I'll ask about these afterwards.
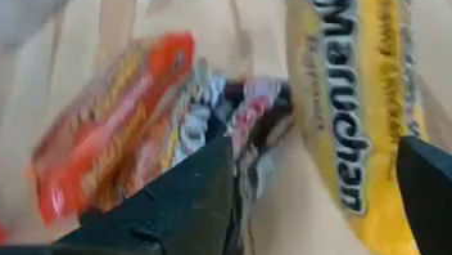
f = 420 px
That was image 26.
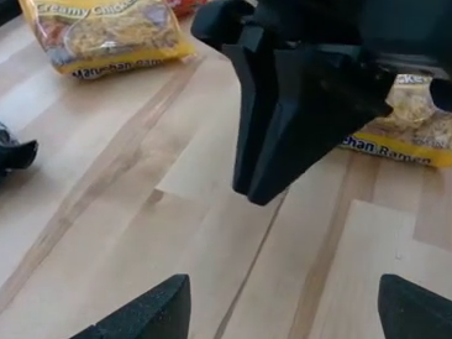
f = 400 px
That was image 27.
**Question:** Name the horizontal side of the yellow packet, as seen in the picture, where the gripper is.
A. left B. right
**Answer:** B. right

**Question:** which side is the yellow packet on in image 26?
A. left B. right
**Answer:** B. right

